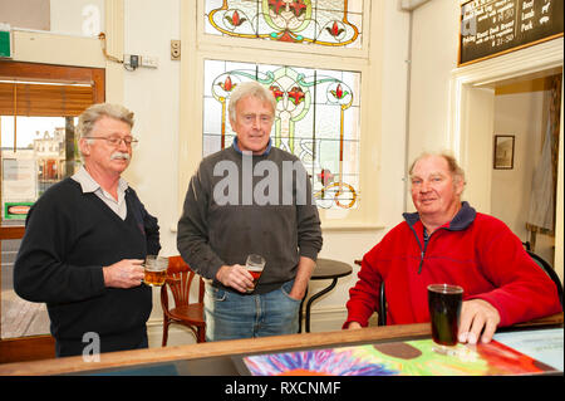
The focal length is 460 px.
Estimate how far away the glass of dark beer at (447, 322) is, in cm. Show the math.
Opposite edges: (445, 283), (445, 353)
Actual size: about 15.0 cm
Size in the image = 353 - 283 = 70 px
Distance = focal length * actual size / size in the image = 460 * 15.0 / 70 = 98.6 cm
